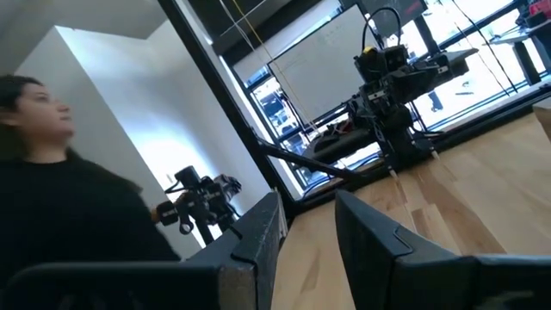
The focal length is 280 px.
Who is nearer to the camera, the spot at pixel [55, 35] or the spot at pixel [470, 162]?
a. the spot at pixel [470, 162]
b. the spot at pixel [55, 35]

a

What depth would a depth sensor at the camera report for the spot at pixel [355, 27]?
a. 1.40m
b. 0.65m
c. 3.02m

c

Between the spot at pixel [84, 139] and the spot at pixel [265, 207], which is at greater depth?
a. the spot at pixel [265, 207]
b. the spot at pixel [84, 139]

b

The spot at pixel [375, 55] is less than 0.3m from camera, true?
a. No
b. Yes

a

